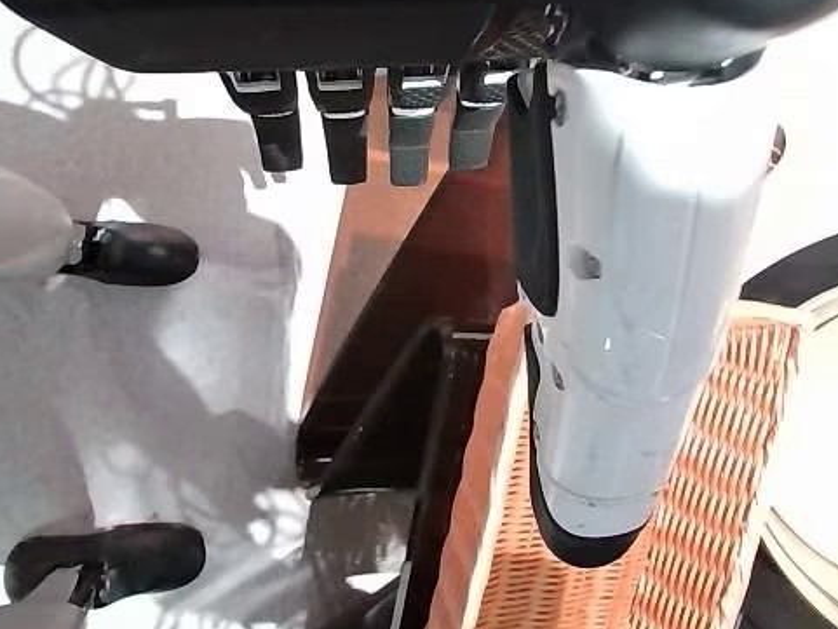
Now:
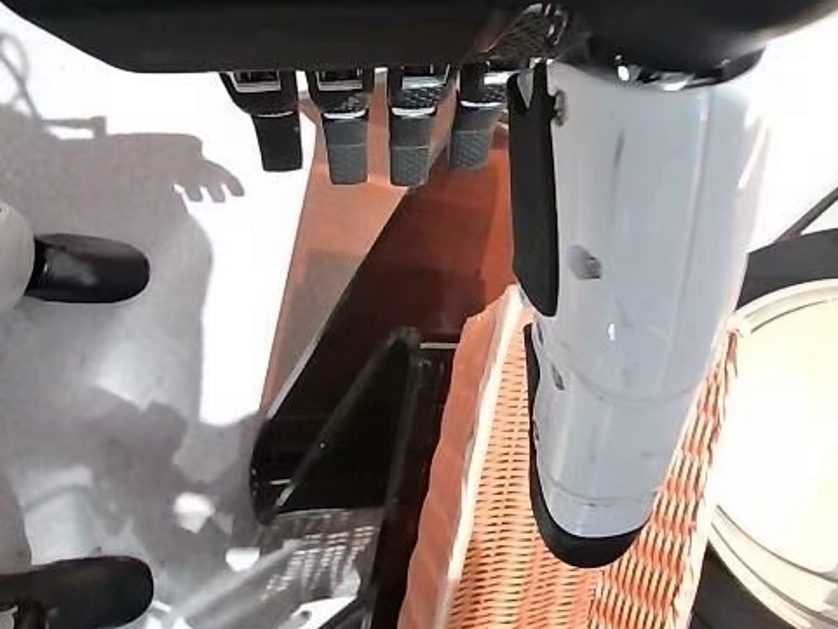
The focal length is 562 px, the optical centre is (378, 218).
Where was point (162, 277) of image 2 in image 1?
[212, 261]
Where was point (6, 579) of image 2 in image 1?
[72, 539]
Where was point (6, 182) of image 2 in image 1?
[68, 170]
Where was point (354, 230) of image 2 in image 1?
[398, 215]
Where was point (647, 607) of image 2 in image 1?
[692, 606]
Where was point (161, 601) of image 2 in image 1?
[212, 568]
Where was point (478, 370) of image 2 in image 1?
[509, 362]
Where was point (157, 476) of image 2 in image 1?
[209, 450]
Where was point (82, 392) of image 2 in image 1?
[139, 369]
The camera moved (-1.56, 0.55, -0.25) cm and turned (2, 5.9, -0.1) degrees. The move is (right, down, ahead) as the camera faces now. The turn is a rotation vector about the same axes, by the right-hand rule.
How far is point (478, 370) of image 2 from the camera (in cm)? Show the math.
Match in image 1: (509, 362)
Lens distortion: small
Without the rotation = (509, 362) rotated by (-2, -5.9, 0.1) degrees = (450, 380)
Disparity in x = 450 − 478 = -28 px
Pixels from centre = 450 − 378 = 72 px
Depth = (focal length × move right − pixels from centre × move ahead) / disparity = (562 × (-1.56) − 72 × (-0.25)) / (-28) = (-876.72 − (-18)) / (-28) = -858.72 / (-28) = 30.7 cm
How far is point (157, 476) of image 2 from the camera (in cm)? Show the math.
Match in image 1: (209, 450)
Lens distortion: small
Without the rotation = (209, 450) rotated by (-2, -5.9, 0.1) degrees = (140, 482)
Disparity in x = 140 − 157 = -17 px
Pixels from centre = 140 − 378 = -238 px
Depth = (focal length × move right − pixels from centre × move ahead) / disparity = (562 × (-1.56) − (-238) × (-0.25)) / (-17) = (-876.72 − 59.5) / (-17) = -936.22 / (-17) = 55.1 cm
